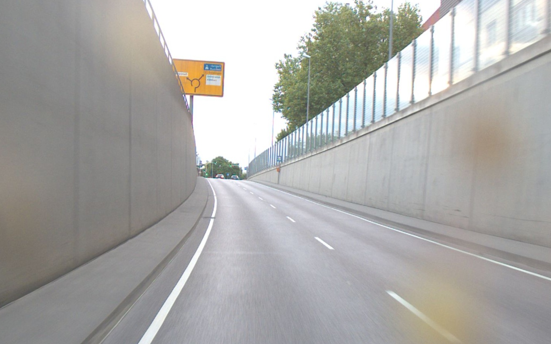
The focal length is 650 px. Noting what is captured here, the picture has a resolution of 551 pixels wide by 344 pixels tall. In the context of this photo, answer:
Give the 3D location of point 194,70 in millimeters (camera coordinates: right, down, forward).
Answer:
(-5412, -6499, 43870)

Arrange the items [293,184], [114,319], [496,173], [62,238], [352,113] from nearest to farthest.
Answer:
1. [114,319]
2. [62,238]
3. [496,173]
4. [352,113]
5. [293,184]

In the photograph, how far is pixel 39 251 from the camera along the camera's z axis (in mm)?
7735

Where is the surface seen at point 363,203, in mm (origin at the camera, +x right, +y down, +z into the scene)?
(4749, 1606, 35140)

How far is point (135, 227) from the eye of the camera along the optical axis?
48.8 ft

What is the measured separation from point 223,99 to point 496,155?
90.7 ft

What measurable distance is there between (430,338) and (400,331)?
15.3 inches

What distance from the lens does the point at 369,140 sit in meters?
35.2

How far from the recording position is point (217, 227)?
70.7ft

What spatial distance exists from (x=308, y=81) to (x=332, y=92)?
317 cm

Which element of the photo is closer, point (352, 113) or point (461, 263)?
point (461, 263)

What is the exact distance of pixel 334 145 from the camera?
148 feet

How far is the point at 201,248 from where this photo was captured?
15.2 metres

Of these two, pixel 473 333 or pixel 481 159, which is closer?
pixel 473 333

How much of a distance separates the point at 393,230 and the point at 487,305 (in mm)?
13857

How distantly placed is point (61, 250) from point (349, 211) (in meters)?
24.5

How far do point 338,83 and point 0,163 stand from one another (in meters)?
66.2

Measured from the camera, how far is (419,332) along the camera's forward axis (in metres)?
7.07

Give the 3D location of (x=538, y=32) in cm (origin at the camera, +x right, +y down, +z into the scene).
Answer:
(686, -347, 1705)

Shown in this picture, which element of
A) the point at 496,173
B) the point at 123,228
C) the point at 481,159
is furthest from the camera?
the point at 481,159

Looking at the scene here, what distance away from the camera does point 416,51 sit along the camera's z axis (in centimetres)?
2831

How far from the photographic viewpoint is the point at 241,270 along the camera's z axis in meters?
11.7

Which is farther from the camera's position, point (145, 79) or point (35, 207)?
point (145, 79)
